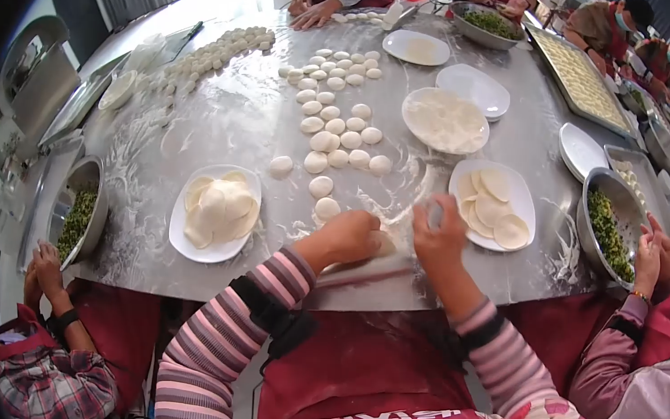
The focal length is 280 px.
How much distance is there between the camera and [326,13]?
2.505ft

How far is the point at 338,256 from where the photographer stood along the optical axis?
32.8cm

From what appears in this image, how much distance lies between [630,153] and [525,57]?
1.705 ft

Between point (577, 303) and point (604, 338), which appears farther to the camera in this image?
point (577, 303)

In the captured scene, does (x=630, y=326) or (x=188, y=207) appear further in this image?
(x=188, y=207)

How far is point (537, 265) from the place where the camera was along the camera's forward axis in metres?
0.404

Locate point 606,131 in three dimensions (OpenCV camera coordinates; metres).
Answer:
(0.920, -0.311, 0.581)

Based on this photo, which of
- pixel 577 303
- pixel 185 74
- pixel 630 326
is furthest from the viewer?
pixel 185 74

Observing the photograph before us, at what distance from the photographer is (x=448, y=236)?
31.7 centimetres

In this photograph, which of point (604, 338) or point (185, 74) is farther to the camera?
point (185, 74)

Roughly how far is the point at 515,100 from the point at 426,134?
0.392 metres

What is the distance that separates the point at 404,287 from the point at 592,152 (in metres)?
0.641

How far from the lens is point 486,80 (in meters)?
0.572

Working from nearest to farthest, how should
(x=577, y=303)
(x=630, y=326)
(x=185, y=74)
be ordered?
(x=630, y=326) → (x=577, y=303) → (x=185, y=74)

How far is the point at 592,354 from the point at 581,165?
0.462m

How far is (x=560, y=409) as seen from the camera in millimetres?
170

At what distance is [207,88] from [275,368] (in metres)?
0.680

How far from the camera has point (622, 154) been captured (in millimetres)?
504

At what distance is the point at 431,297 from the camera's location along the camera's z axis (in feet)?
1.315

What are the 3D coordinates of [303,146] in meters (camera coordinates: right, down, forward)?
(-0.064, -0.123, 0.533)

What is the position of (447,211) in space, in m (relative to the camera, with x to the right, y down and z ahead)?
(0.136, 0.001, 0.317)

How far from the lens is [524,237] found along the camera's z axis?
1.343 feet

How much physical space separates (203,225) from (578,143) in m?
0.879
